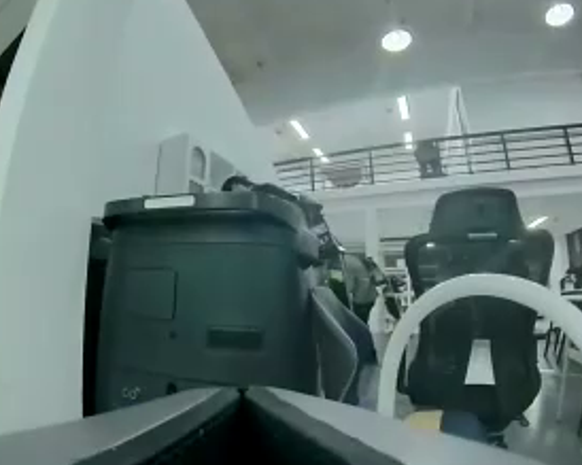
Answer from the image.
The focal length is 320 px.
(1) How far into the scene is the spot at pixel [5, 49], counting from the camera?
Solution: 5.1 feet.
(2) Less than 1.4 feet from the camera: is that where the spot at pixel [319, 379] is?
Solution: No.
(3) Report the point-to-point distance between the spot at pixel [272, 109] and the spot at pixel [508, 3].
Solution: 15.4 feet.
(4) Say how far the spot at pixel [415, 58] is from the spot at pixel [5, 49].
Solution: 19.9 feet.
